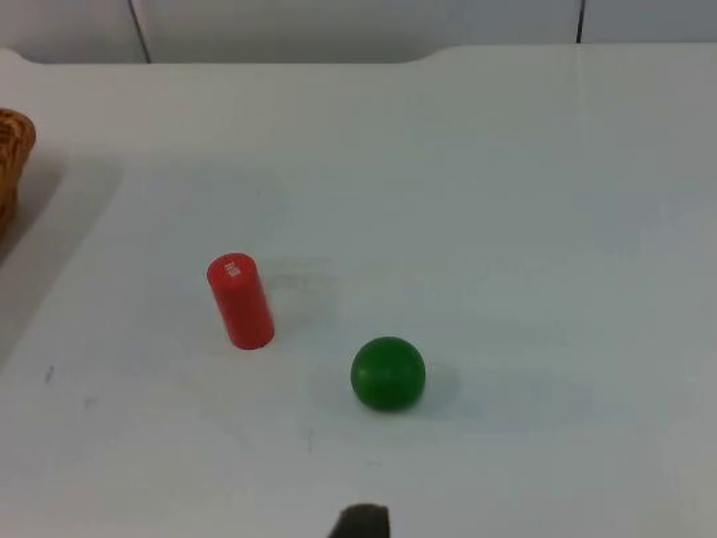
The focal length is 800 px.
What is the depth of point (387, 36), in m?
0.732
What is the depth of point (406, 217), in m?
0.586
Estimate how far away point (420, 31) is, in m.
0.726
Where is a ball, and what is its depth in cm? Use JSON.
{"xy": [387, 370], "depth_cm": 45.3}
